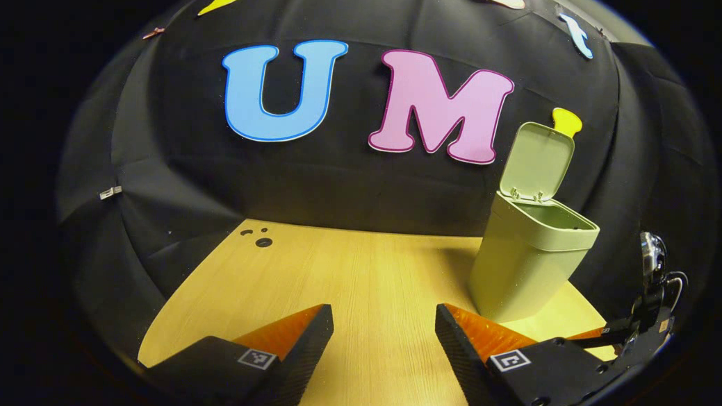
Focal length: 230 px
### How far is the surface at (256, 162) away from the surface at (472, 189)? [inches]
My estimate is 24.8 in.

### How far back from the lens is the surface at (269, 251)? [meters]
Depth: 0.594 m.

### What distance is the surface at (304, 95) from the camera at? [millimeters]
That's 452 mm.

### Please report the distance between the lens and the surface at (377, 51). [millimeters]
Roughly 402 mm.

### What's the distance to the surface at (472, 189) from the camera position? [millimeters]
598 mm or so.

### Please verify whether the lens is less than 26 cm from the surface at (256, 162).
No.

